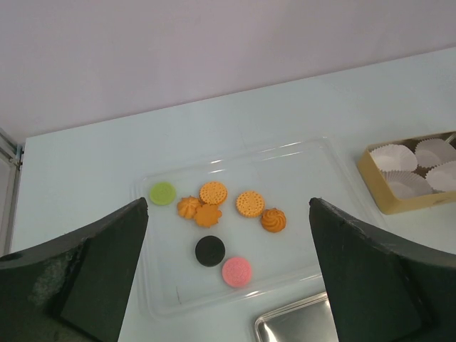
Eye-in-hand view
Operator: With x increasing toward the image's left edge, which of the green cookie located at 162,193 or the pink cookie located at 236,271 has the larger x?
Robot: The green cookie.
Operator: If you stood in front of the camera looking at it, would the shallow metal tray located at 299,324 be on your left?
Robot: Yes.
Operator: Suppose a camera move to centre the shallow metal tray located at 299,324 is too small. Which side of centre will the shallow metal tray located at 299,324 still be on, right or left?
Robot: Right.
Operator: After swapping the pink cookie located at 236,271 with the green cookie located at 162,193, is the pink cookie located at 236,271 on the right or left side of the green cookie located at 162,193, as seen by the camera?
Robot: Left.
